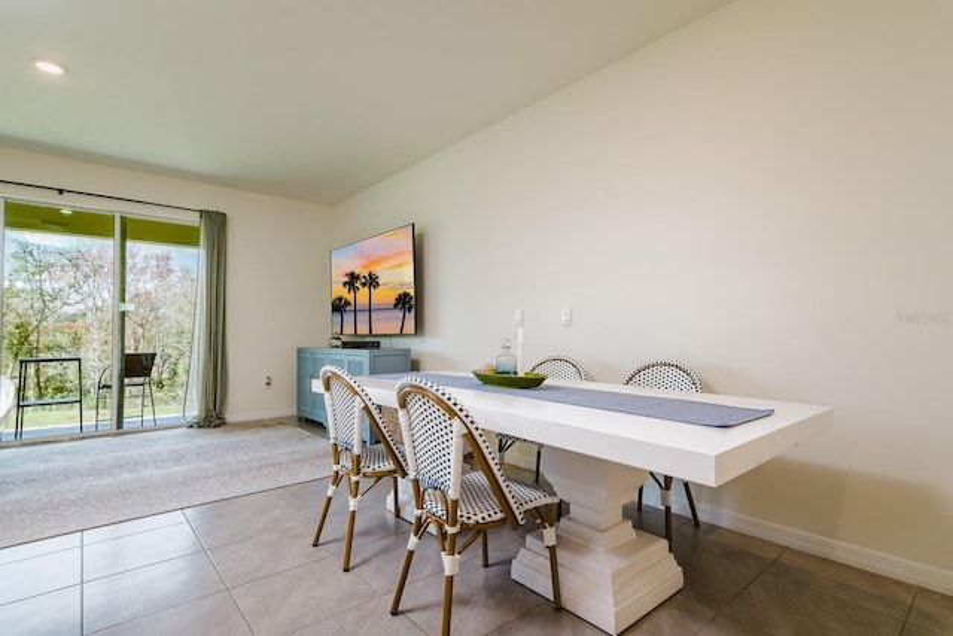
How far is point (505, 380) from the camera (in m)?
2.170
